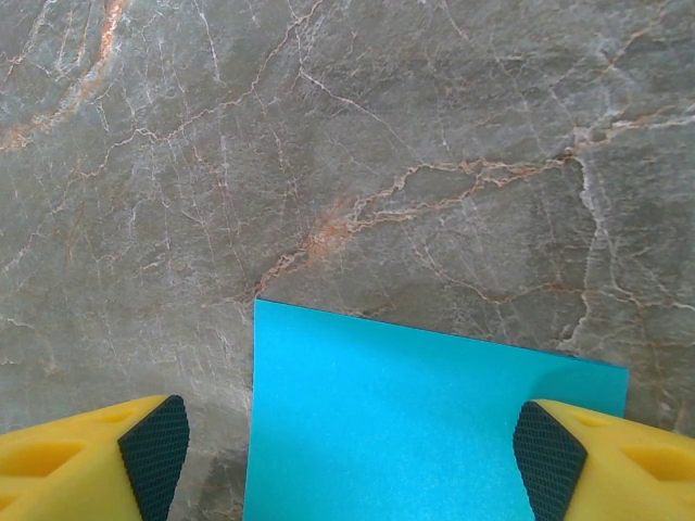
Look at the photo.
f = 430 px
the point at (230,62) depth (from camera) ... 12cm
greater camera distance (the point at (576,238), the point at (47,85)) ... The point at (47,85)
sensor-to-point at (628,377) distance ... 8cm
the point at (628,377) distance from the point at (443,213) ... 5cm
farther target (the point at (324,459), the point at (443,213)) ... The point at (324,459)
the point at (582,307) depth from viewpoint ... 9cm
